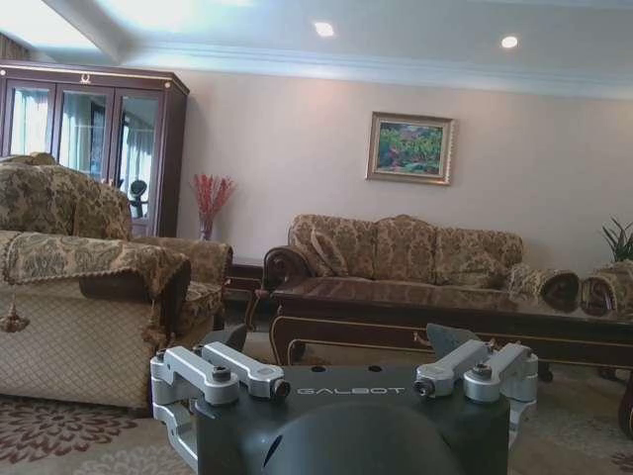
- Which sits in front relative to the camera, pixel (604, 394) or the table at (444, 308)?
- Going with the table at (444, 308).
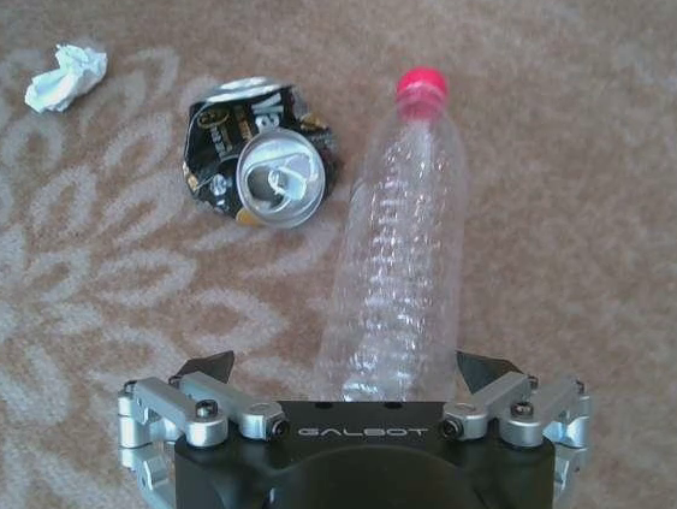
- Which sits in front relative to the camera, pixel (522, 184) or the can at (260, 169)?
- Going with the can at (260, 169).
